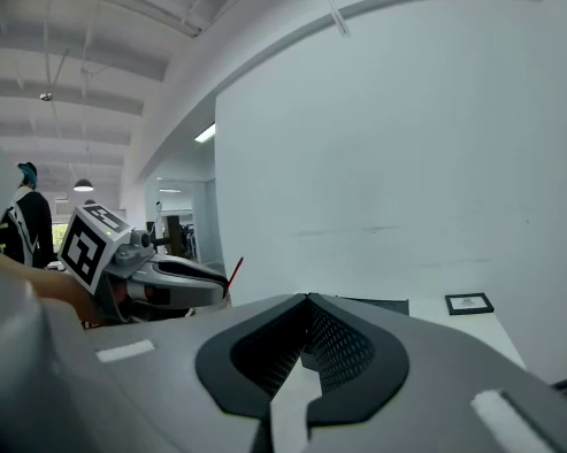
Question: Where along the depth axis is point x=319, y=229, counting from the camera? Answer in cm.
Answer: Depth: 72.0 centimeters.

Question: Depth difference? point x=229, y=210 vs. point x=374, y=278. Answer in cm.
Answer: Just about 47.6 centimeters.

Question: How far off is point x=211, y=159 from whoever took this picture? Answer in cm.
Answer: I'd say 411.7 centimeters.

Question: Of the two, point x=166, y=110 and point x=273, y=124, which is closest to the camera?
Answer: Point x=273, y=124 is in front.

Question: depth from camera for point x=331, y=205
Answer in cm.
Answer: 67.3 centimeters or so.

Question: Taking depth into account, what's the distance between point x=166, y=110 and point x=273, y=124? Answer in cm.
Answer: I get 190.2 centimeters.

Question: distance point x=319, y=229 and point x=331, y=205
Answer in cm.
Answer: It's about 11.7 centimeters.

